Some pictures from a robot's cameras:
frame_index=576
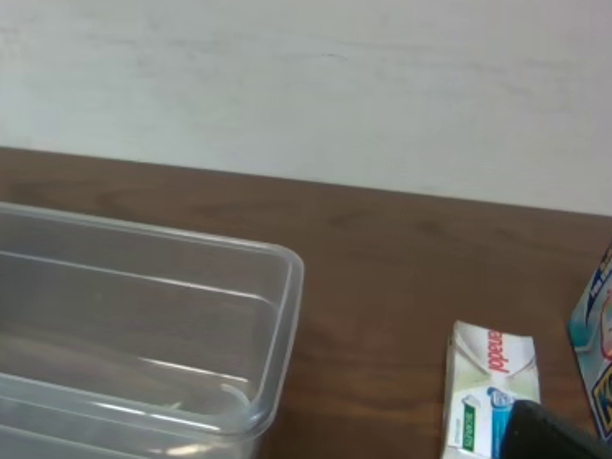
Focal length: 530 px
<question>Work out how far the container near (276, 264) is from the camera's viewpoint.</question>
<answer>28.9 cm</answer>
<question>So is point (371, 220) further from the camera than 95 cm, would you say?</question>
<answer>no</answer>
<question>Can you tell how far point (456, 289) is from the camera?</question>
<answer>46.2 cm</answer>
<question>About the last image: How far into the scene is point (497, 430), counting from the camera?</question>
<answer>28.7 cm</answer>
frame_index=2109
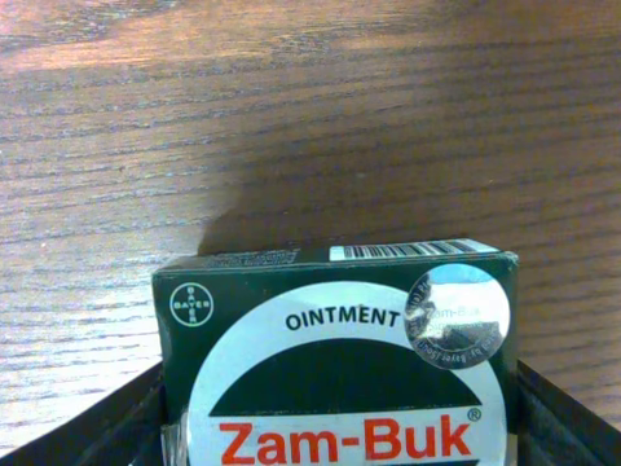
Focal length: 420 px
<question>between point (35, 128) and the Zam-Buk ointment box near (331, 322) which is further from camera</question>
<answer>point (35, 128)</answer>
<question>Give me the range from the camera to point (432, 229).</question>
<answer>9.3 cm</answer>
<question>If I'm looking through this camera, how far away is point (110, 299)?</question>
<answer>10.0 cm</answer>
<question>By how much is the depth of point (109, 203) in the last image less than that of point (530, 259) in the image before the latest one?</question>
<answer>42.5 cm</answer>
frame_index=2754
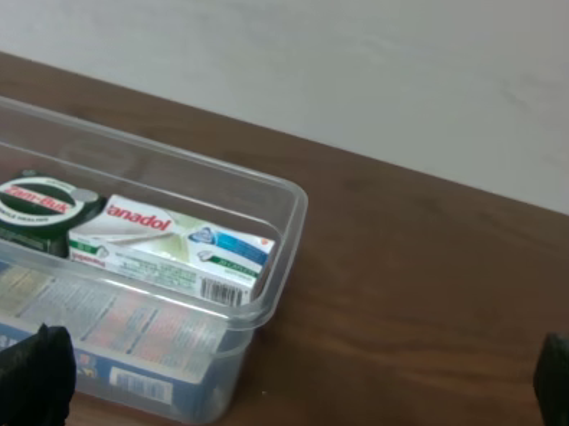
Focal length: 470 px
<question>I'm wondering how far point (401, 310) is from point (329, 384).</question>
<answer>10.4 cm</answer>
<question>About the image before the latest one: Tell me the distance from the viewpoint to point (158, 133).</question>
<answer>9.6 cm</answer>
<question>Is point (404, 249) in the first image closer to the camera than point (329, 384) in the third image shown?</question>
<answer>no</answer>
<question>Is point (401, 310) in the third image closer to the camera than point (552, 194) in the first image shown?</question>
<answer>yes</answer>
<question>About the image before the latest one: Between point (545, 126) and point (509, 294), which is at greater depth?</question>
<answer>point (545, 126)</answer>
